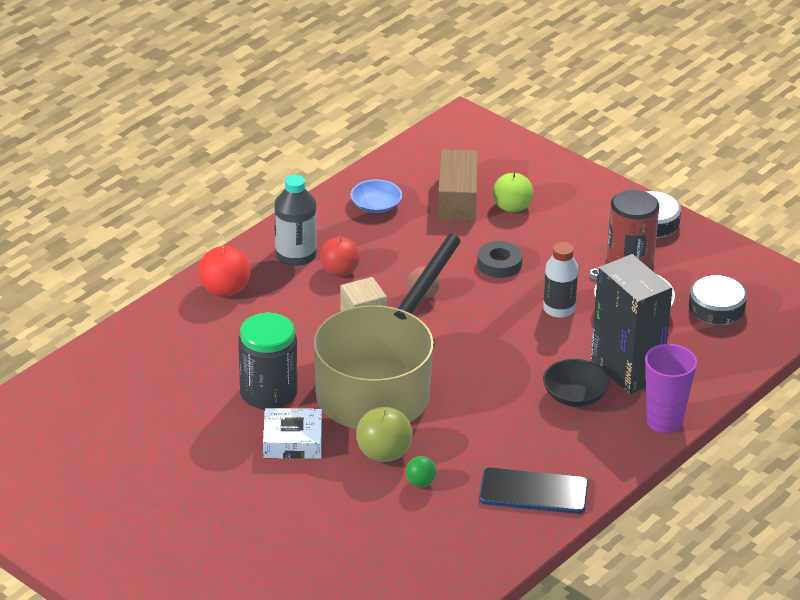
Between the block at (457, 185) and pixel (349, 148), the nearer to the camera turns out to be the block at (457, 185).
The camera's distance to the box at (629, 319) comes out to 364 cm.
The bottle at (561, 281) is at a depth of 381 cm.
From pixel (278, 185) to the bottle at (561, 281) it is 145 cm.
